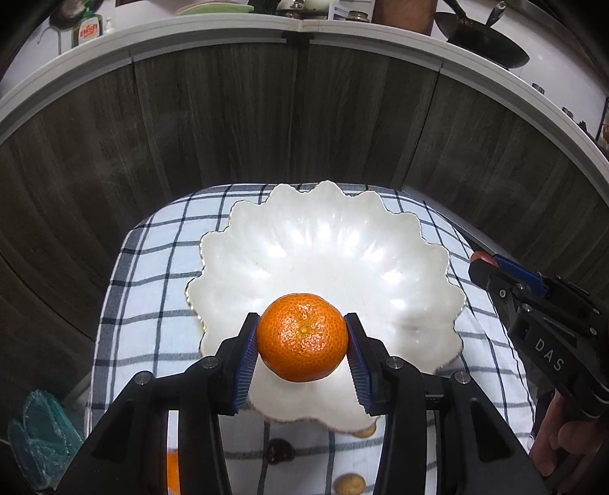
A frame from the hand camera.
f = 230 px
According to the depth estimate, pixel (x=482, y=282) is 12.8cm from the camera.
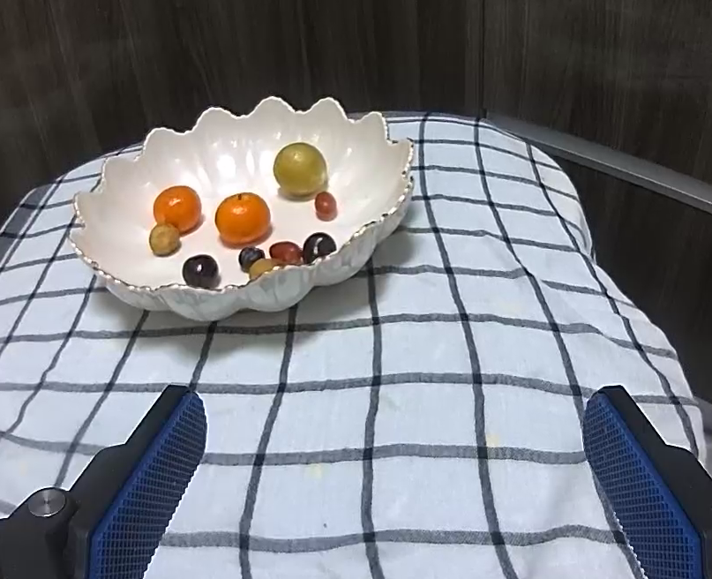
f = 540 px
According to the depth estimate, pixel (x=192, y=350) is 36.9cm from the camera.
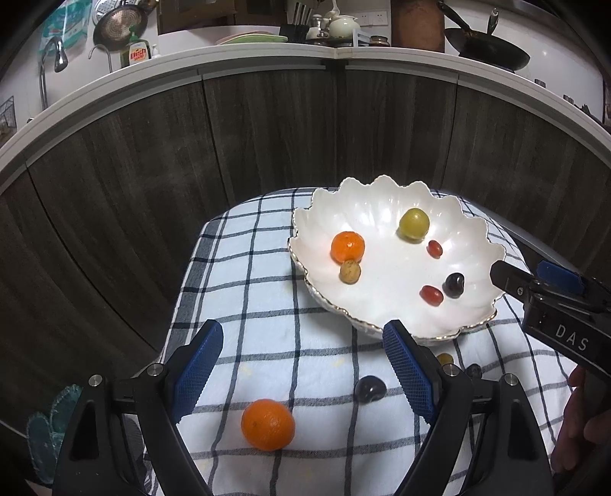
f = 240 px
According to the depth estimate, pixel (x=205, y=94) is 37.2cm from the camera.
